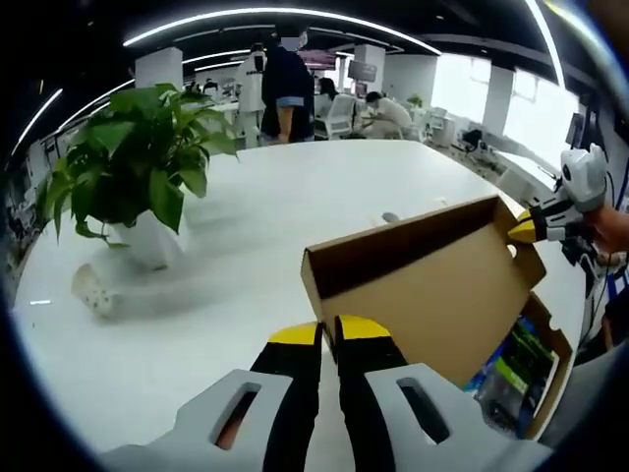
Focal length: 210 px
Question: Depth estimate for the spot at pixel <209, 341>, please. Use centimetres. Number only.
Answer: 21.8

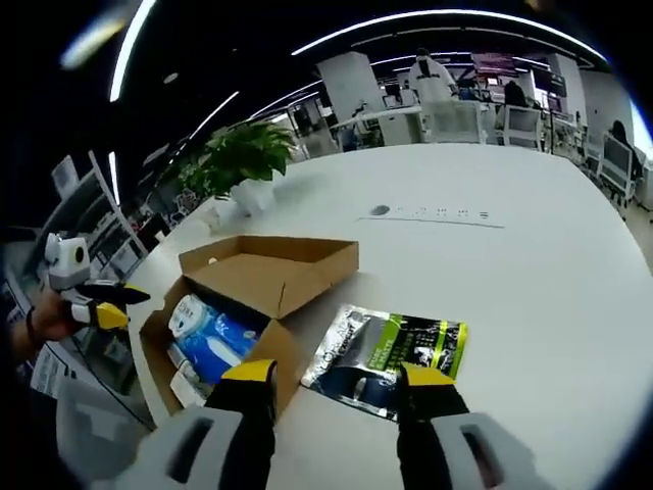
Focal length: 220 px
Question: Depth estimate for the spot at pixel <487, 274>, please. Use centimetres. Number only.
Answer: 23.7

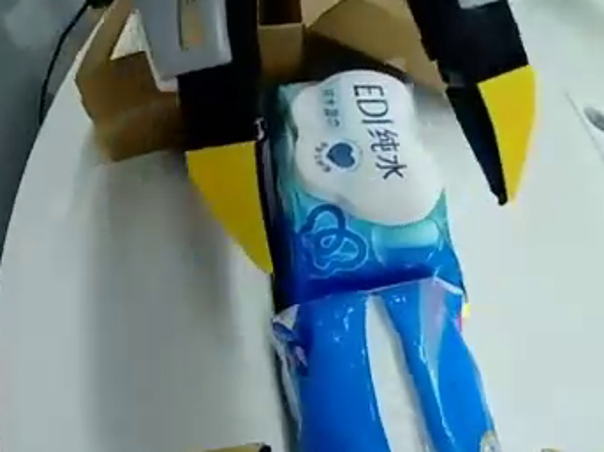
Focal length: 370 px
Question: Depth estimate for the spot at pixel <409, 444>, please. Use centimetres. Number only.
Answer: 12.4

